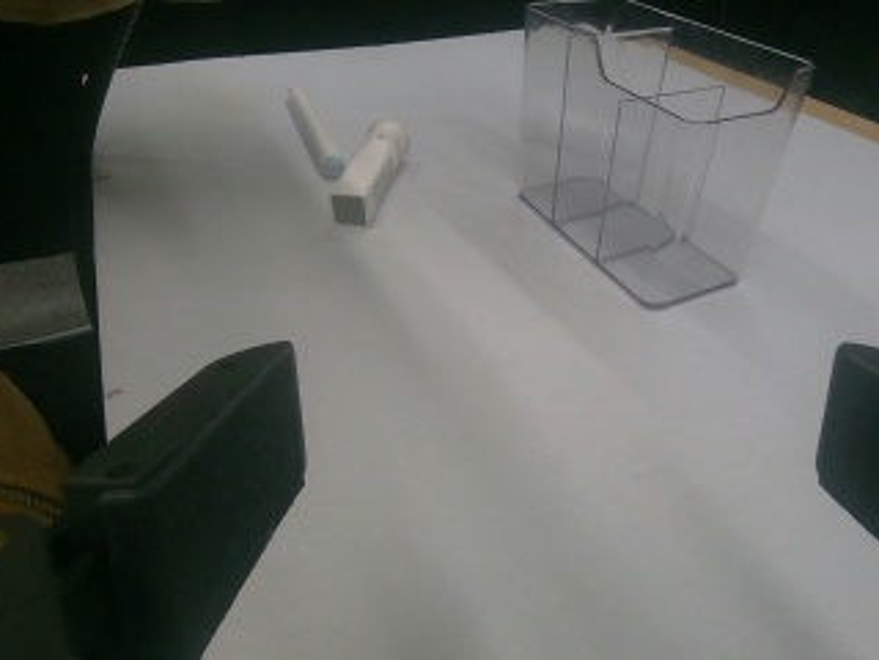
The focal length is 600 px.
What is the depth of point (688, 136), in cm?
21.9
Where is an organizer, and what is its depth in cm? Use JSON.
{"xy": [649, 218], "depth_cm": 25.2}
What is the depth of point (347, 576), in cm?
17.0
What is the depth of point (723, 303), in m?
0.280
